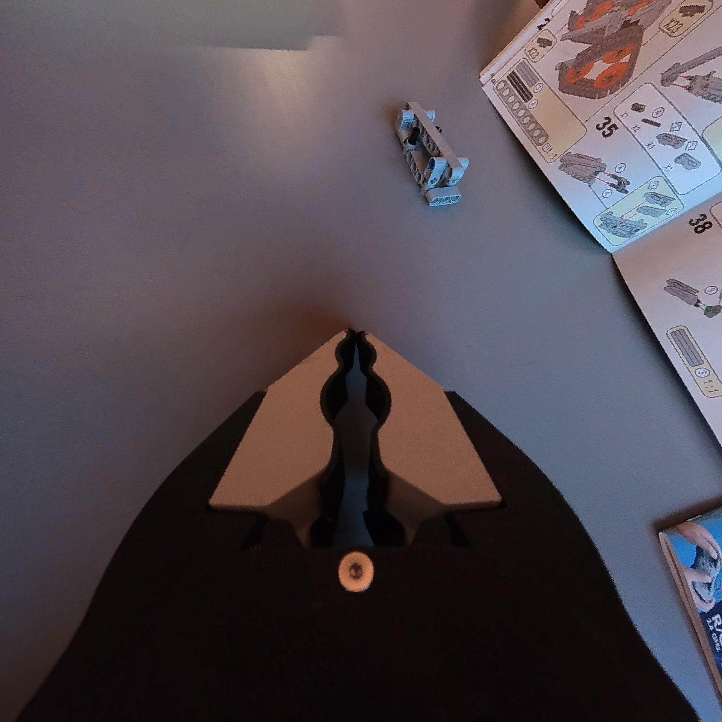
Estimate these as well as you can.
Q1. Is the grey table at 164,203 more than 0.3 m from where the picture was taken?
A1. No.

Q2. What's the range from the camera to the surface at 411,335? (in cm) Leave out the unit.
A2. 17

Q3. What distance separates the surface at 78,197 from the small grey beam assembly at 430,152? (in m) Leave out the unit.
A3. 0.19

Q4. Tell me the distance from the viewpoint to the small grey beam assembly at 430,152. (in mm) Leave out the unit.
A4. 189

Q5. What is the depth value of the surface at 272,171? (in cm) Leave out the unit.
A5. 17

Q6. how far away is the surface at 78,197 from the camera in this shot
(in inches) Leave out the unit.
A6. 6

